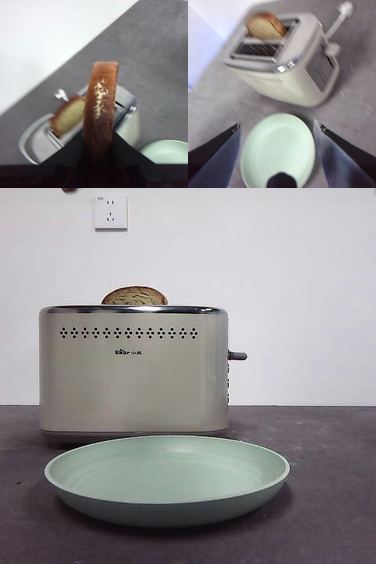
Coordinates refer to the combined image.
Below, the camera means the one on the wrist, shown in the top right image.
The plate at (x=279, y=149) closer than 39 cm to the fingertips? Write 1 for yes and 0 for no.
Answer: 1
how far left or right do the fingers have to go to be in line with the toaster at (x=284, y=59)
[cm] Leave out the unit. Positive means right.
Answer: 1.1
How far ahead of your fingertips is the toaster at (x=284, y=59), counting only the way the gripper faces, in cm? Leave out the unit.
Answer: 21.8
